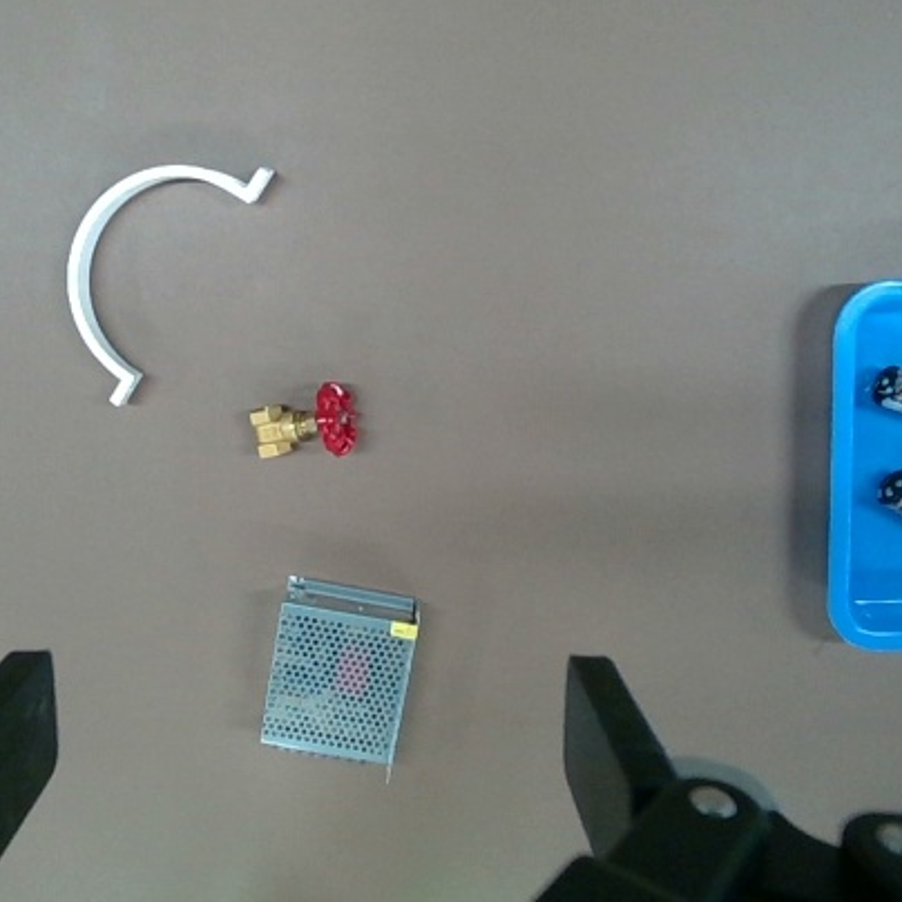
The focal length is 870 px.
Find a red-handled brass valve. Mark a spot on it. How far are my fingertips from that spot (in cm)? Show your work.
Where the fingertips would meet: at (310, 702), depth ≈ 16.4 cm
Red-handled brass valve: at (280, 427), depth ≈ 61.5 cm
Ahead = object depth - fingertip depth = 61.5 - 16.4 = 45.1 cm
Right of the fingertips ≈ -4.9 cm
Down from the fingertips ≈ -2.5 cm
Distance = sqrt(ahead^2 + right^2 + down^2) = sqrt(45.1^2 + (-4.9)^2 + (-2.5)^2) = 45.4 cm
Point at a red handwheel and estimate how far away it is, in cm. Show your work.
Position in the image: (336, 411)
Edges: (336, 382), (336, 454)
Size in pixels = 454 - 382 = 72 px
Physical size ≈ 4.9 cm
Depth = focal length * physical size / size in pixels = 870 * 4.9 / 72 = 59.2 cm
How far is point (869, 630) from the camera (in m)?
0.61
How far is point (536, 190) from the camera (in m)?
0.61
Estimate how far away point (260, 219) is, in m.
0.62
